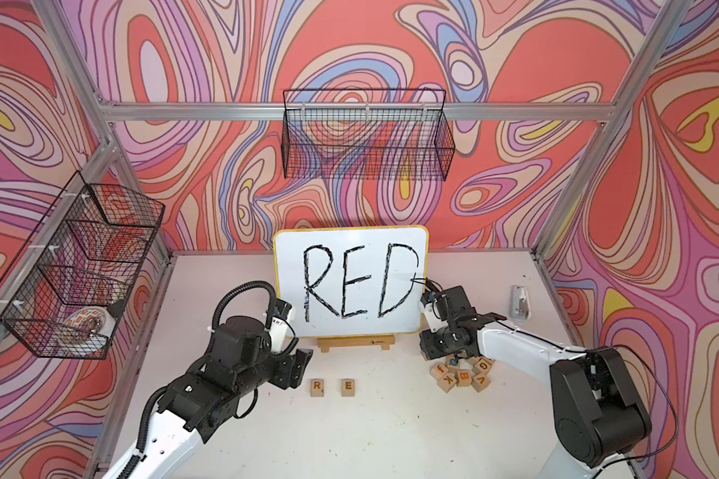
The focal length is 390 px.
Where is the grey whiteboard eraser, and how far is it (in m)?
(520, 297), 1.086 m
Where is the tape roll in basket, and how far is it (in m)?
(97, 319), 0.729 m
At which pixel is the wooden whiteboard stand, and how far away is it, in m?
(324, 343), 0.967 m
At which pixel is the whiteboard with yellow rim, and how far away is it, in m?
(337, 281), 0.914 m
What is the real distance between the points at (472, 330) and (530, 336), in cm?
10.1
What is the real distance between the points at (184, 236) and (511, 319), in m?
0.986
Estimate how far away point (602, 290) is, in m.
0.976
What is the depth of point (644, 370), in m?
0.846
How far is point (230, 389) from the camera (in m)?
0.549
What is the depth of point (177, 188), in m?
1.089
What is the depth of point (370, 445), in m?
0.858
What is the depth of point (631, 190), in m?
0.865
